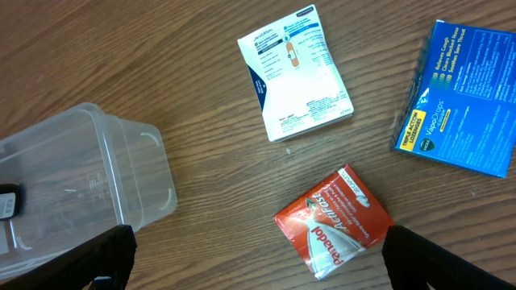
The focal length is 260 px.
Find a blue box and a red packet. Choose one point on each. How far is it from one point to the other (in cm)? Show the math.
Blue box: pixel (455, 130), depth ≈ 20.8 cm
Red packet: pixel (335, 221), depth ≈ 23.4 cm
Difference across the image ≈ 12.0 cm
Depth difference = 23.4 - 20.8 = 2.6 cm
Total distance = √(difference across the image² + depth difference²) = √(12.0² + 2.6²) = 12.3 cm
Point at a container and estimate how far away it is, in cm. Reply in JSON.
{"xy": [85, 160], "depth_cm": 36.0}
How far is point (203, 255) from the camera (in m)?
0.305
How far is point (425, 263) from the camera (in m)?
0.072
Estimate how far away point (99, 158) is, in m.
0.351
